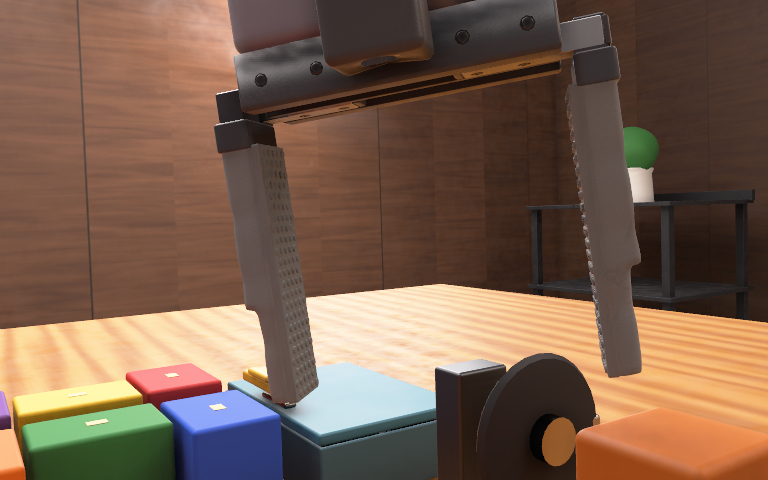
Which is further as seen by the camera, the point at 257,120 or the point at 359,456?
the point at 359,456

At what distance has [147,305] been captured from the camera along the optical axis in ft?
7.999

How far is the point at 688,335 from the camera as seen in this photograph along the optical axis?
95.2cm

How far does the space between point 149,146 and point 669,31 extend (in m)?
2.249

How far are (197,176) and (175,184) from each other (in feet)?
0.290

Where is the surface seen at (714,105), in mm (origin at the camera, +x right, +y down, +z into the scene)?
(1379, -561, 2800)

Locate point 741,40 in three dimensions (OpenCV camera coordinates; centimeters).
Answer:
(143.4, -80.0, 269.1)

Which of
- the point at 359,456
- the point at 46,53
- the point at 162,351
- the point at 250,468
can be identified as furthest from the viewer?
the point at 46,53

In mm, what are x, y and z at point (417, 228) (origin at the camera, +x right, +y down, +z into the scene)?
(153, -53, 3073)

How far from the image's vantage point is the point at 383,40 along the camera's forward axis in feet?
0.658

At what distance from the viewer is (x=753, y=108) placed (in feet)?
8.740

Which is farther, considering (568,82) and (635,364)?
(568,82)

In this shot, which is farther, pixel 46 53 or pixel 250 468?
pixel 46 53

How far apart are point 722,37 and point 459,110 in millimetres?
1140

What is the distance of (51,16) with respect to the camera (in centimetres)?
225.5

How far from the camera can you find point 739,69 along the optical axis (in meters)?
2.704

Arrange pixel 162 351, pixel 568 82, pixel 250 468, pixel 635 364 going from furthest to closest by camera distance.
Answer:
pixel 568 82 > pixel 162 351 > pixel 250 468 > pixel 635 364

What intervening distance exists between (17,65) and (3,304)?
0.785 meters

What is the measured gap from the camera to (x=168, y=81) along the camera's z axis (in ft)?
8.086

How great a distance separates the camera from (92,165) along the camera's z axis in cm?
233.1

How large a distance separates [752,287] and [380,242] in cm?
146.7

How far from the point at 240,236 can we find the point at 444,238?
2926 millimetres

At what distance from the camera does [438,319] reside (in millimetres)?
1162
